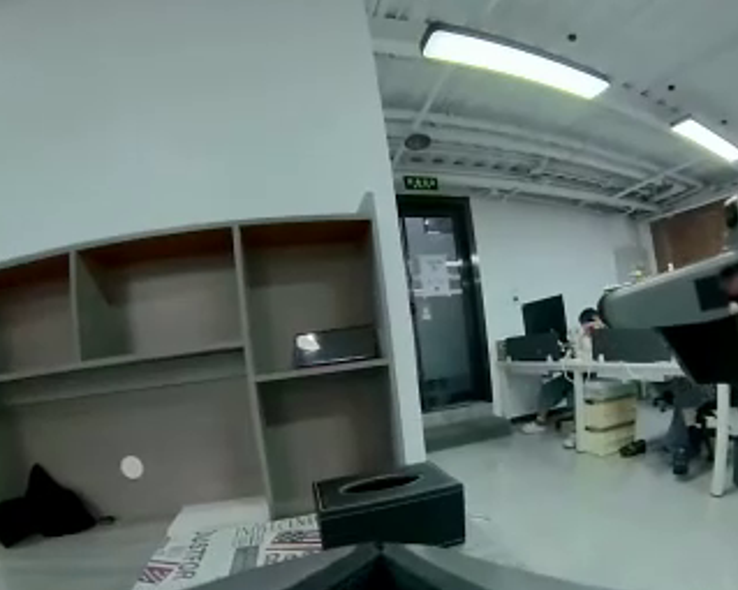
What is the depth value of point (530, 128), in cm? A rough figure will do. 296 cm
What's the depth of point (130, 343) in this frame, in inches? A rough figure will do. 26 in
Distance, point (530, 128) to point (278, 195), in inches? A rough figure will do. 119 in
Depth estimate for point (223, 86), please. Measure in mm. 808 mm
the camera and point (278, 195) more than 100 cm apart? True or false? false
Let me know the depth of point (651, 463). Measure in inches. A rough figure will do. 75 in
